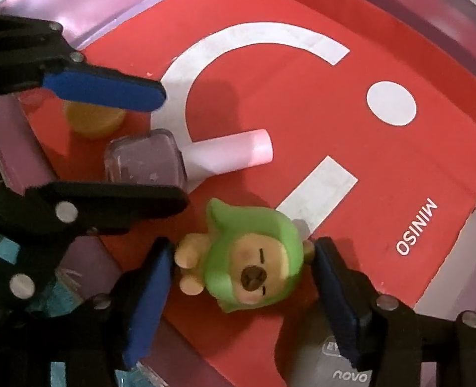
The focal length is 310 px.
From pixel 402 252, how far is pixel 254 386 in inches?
3.63

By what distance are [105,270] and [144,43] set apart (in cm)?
14.6

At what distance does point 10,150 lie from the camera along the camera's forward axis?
12.4 centimetres

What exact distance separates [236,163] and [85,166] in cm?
8.1

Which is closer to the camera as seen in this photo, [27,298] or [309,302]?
[27,298]

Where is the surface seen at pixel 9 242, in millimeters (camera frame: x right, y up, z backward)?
(-133, -32, -139)

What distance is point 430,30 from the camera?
138mm

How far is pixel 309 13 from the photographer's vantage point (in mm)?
182

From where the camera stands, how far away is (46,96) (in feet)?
0.538

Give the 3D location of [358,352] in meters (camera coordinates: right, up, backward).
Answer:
(0.030, -0.041, -0.065)

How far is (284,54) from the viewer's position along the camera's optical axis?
17.2 cm

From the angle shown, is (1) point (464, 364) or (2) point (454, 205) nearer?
(1) point (464, 364)

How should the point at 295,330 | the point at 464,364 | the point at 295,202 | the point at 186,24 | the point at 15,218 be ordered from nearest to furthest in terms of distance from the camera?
the point at 464,364, the point at 15,218, the point at 295,330, the point at 295,202, the point at 186,24

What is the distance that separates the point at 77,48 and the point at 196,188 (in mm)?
141

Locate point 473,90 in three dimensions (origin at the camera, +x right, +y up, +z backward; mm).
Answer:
(142, 58, -135)

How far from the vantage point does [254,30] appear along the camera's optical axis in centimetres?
17.9

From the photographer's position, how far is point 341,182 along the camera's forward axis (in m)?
0.145

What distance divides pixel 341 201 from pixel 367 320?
0.079 meters

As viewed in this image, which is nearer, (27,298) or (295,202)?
(27,298)

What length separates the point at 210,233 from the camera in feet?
0.366

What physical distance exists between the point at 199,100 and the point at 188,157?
0.047 meters

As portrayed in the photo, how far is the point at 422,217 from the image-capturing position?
13.5 cm

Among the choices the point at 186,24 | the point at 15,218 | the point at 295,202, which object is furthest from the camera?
the point at 186,24
